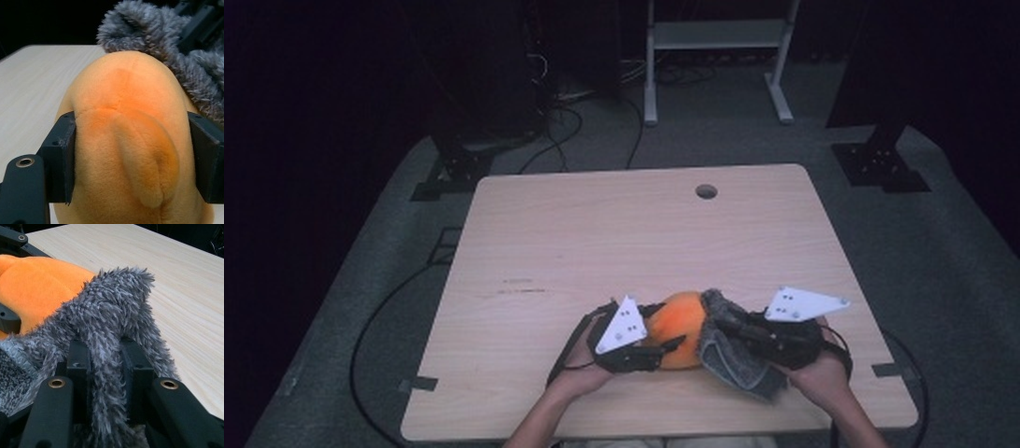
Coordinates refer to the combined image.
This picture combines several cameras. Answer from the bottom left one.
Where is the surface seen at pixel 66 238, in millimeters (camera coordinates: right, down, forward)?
(-117, -253, 511)

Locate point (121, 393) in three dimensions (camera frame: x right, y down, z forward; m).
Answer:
(0.003, 0.022, 0.079)

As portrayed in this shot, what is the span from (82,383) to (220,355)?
0.260 m

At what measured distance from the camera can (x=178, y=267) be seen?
17.65 inches

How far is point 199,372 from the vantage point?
0.849ft

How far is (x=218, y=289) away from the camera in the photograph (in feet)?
1.313

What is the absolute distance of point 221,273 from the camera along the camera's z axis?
0.445 meters

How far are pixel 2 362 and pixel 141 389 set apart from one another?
7.4 centimetres

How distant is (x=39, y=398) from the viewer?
60mm

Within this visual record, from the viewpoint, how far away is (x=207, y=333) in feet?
1.021

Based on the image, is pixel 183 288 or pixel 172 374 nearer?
pixel 172 374

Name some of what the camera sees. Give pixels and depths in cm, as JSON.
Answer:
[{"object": "grey fuzzy sock", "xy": [103, 317], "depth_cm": 8.8}]

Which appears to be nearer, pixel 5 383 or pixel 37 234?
pixel 5 383

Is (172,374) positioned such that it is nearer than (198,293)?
Yes

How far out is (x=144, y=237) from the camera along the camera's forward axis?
1.826ft

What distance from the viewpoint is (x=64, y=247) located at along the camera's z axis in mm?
471

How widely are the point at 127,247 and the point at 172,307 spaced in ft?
0.768

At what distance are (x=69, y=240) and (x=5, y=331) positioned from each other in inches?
17.30
